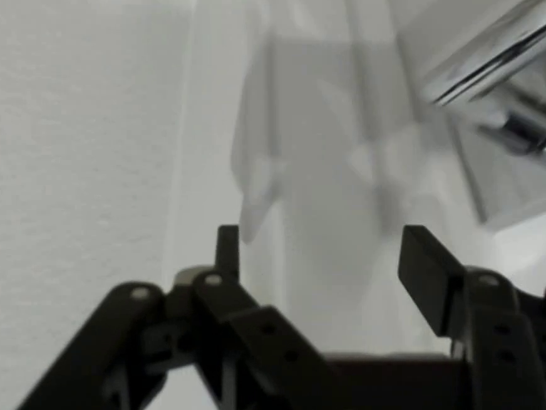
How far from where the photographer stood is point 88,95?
31.7 centimetres

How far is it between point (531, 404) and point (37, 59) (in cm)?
33.6

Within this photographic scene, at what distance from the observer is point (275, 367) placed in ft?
0.277

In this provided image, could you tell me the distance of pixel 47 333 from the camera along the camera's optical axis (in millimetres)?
251

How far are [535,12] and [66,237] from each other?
0.839 feet

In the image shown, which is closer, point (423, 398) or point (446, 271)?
point (423, 398)

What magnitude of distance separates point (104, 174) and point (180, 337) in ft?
0.707

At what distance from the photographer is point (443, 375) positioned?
95mm

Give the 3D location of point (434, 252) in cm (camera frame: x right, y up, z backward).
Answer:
(4.9, -1.5, -14.7)

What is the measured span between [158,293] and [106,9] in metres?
0.313

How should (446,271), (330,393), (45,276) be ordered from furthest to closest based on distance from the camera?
1. (45,276)
2. (446,271)
3. (330,393)

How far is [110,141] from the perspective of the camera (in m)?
0.313

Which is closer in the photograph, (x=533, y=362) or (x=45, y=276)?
(x=533, y=362)

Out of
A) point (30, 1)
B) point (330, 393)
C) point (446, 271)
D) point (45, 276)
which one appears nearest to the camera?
point (330, 393)

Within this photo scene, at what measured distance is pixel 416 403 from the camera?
8.7 centimetres

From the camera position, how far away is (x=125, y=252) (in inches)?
11.41

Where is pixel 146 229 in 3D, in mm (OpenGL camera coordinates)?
(-85, -16, -303)

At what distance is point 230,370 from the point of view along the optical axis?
0.333ft

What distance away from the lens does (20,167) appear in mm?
276

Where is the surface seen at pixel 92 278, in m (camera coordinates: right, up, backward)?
(-0.110, -0.045, -0.274)

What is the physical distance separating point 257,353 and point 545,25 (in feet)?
0.412

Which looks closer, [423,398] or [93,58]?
[423,398]

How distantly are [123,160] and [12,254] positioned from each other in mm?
95
